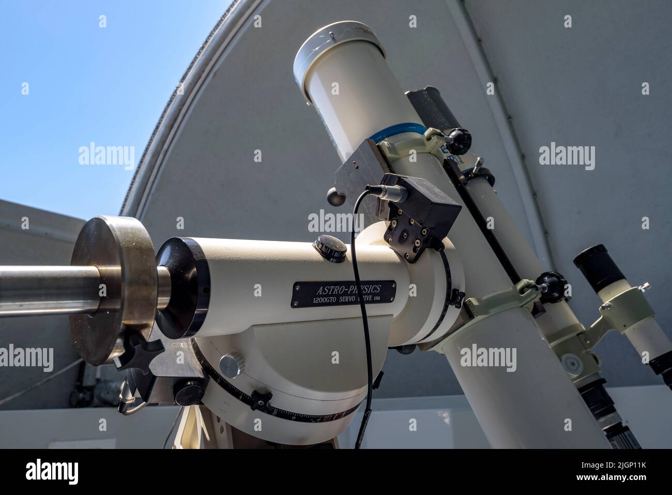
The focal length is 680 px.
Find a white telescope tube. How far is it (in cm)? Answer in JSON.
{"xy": [466, 236], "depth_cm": 105.1}
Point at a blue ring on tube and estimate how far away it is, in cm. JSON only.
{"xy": [398, 130], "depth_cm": 109.6}
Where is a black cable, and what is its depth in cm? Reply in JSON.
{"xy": [366, 325], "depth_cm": 78.7}
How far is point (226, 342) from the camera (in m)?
0.74
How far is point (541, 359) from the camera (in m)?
0.98
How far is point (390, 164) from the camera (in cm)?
106.1
